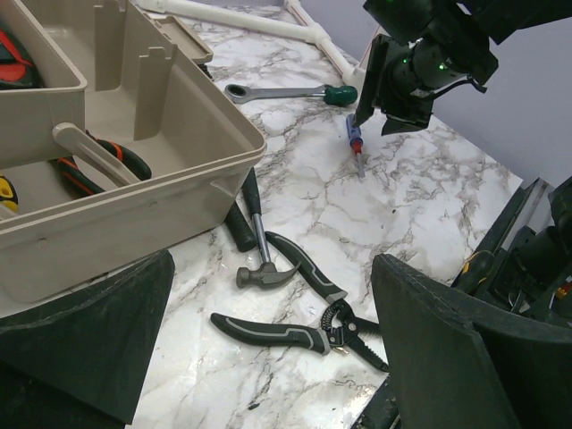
From the viewpoint of this photo, the green-handled ratchet wrench at x=286, y=92 is 58.9 centimeters away.
The depth of the black-handled pliers at x=304, y=331 is 30.2 centimeters.
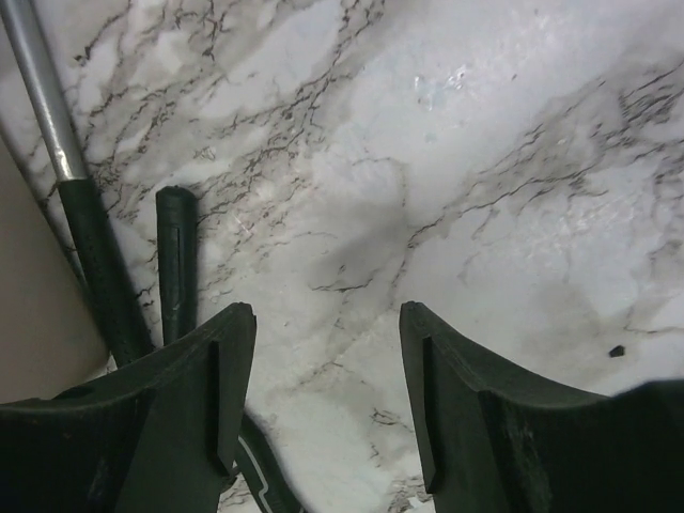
From the viewpoint of this photo, the hammer handle at x=100, y=271 is 20.0 centimeters away.
The depth of pixel x=392, y=125 is 17.5 centimeters.
